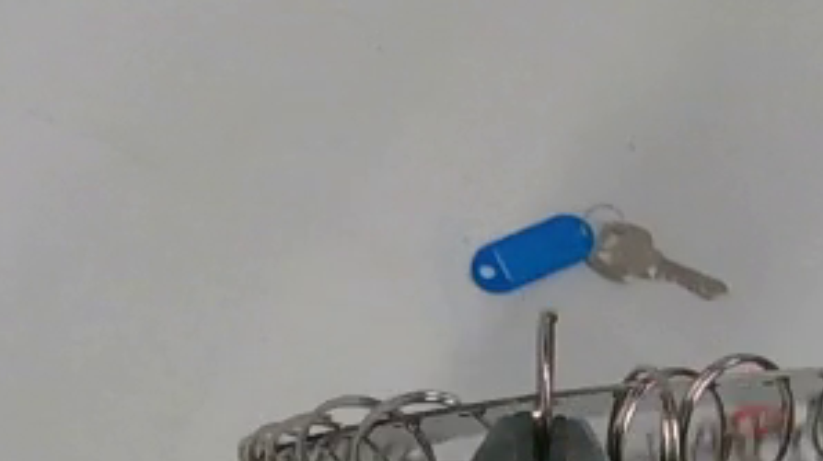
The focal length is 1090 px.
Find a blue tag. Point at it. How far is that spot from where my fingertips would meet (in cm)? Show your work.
Where the fingertips would meet: pixel (540, 442), depth ≈ 14.9 cm
Blue tag: pixel (562, 238), depth ≈ 41.2 cm
Forward = object depth - fingertip depth = 41.2 - 14.9 = 26.3 cm
Right of the fingertips ≈ 0.5 cm
Down from the fingertips ≈ -4.7 cm
Total distance = √(forward² + right² + down²) = √(26.3² + 0.5² + (-4.7)²) = 26.7 cm
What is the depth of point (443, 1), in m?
0.472
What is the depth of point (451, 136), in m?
0.440
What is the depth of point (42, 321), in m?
0.405
